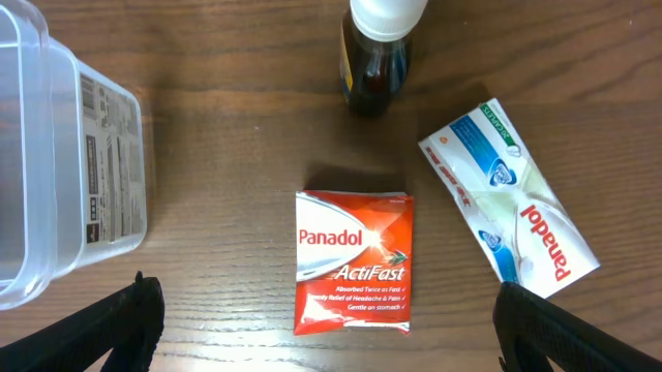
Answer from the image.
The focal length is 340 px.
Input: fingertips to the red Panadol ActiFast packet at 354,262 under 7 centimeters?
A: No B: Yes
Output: A
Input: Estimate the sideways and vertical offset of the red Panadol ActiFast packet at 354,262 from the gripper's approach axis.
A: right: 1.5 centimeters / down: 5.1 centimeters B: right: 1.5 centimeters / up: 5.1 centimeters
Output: A
